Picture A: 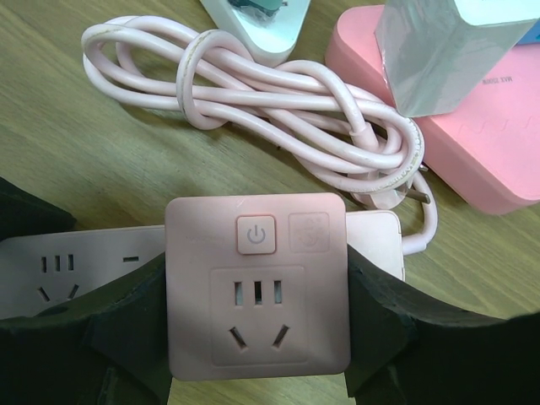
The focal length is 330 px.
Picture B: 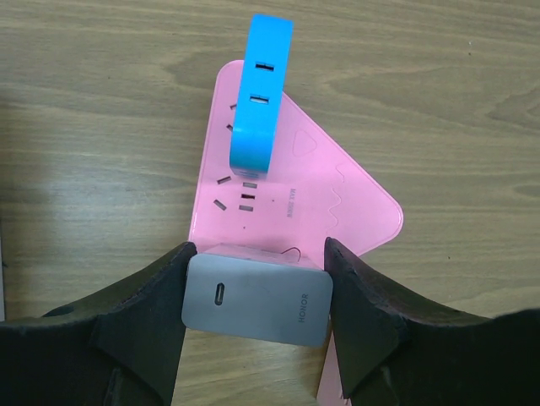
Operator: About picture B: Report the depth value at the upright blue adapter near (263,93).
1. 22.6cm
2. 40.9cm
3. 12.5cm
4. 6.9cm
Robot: 3
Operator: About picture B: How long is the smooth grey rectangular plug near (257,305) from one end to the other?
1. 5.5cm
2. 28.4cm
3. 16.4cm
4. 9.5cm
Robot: 1
